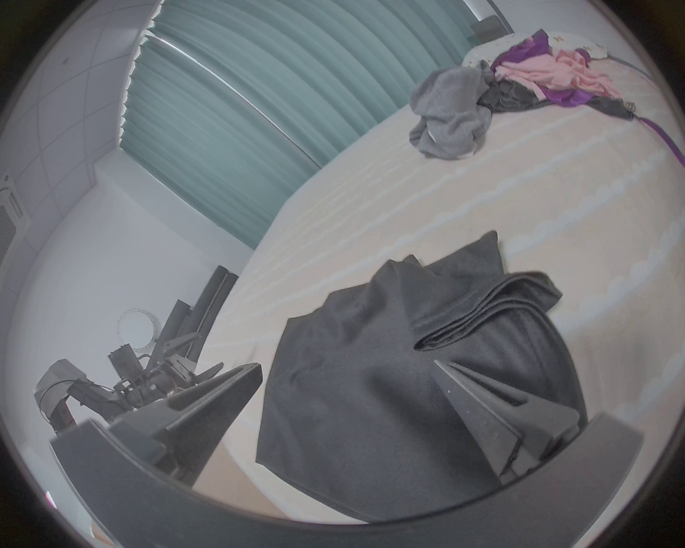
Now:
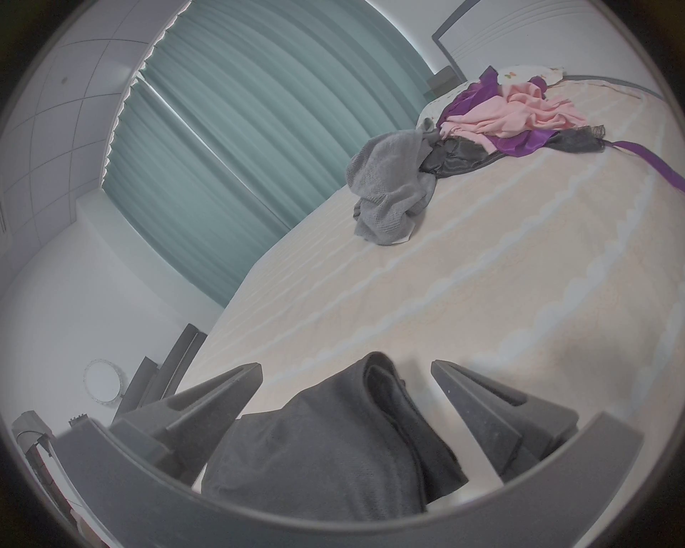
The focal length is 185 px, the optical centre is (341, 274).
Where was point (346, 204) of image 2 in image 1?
[394, 136]
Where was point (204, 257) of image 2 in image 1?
[233, 200]
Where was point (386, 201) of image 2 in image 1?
[456, 119]
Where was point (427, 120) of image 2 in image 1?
[483, 62]
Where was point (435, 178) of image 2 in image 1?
[490, 112]
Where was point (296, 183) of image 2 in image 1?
[330, 121]
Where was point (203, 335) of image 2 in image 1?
[234, 276]
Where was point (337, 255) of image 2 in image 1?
[397, 172]
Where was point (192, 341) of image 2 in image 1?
[222, 283]
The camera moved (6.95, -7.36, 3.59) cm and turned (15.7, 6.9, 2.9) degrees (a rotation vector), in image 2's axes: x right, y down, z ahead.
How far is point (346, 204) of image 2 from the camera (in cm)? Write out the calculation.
In image 1: (394, 136)
Lens distortion: too large to triangulate
Depth by eye ≈ 62.5 cm
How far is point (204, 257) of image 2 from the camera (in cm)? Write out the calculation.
In image 1: (233, 200)
Lens distortion: too large to triangulate
Depth by eye ≈ 182.3 cm
